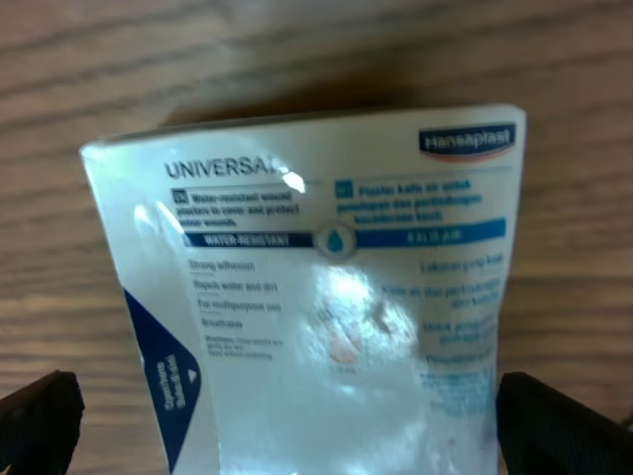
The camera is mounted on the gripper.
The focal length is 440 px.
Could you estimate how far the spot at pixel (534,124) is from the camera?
11.4 centimetres.
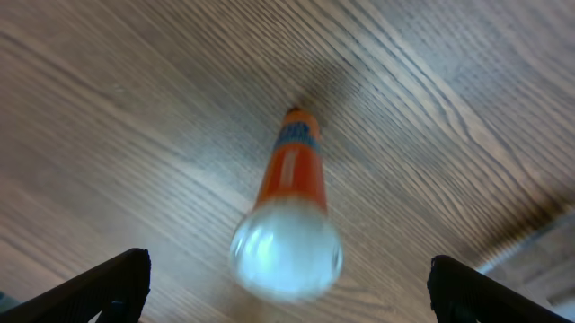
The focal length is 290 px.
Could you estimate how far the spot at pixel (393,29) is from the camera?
18.1 centimetres.
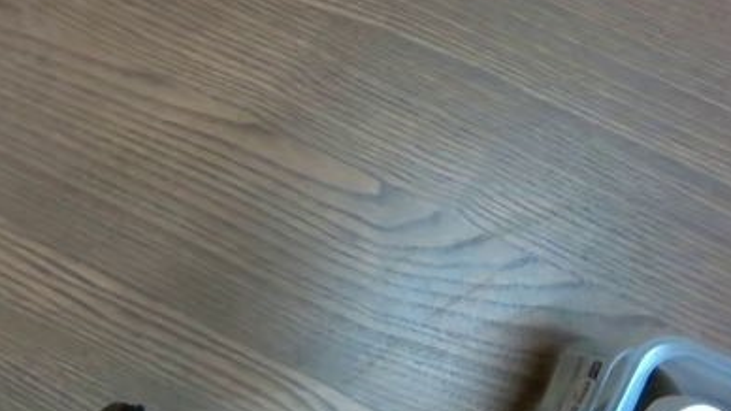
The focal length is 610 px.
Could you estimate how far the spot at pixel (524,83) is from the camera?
38.9 centimetres.
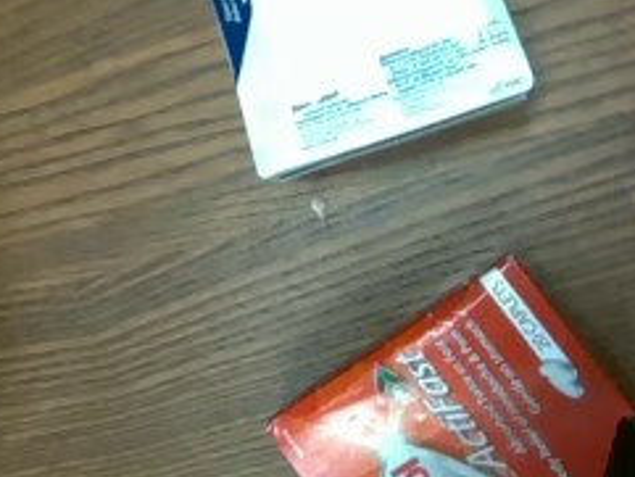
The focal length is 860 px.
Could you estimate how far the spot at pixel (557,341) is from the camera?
24.6 centimetres.
